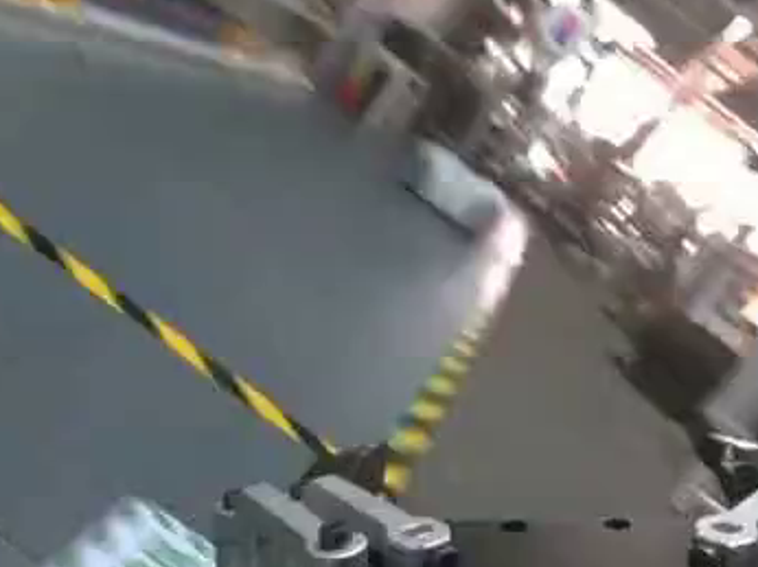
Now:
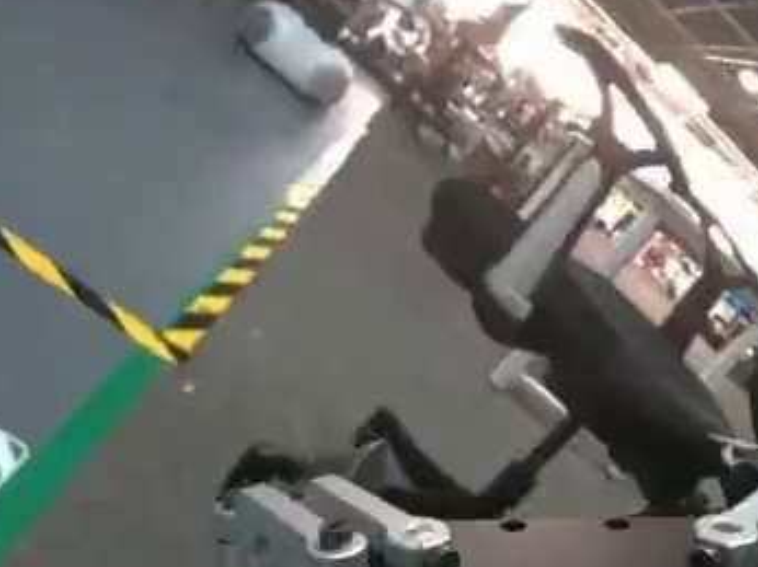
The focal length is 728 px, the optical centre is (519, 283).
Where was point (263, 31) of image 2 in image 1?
[424, 174]
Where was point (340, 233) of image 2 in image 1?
[508, 357]
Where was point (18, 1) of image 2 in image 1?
[230, 172]
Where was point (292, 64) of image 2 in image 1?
[449, 199]
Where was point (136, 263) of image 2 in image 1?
[341, 402]
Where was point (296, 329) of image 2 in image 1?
[482, 458]
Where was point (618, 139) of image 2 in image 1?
out of view
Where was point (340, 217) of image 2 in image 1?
[506, 342]
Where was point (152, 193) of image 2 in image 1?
[346, 334]
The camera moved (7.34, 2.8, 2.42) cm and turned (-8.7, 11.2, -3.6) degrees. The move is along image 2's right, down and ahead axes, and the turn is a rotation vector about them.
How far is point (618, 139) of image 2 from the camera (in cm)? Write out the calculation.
Match in image 1: out of view, so can't triangulate
Depth ~ 76.3 cm
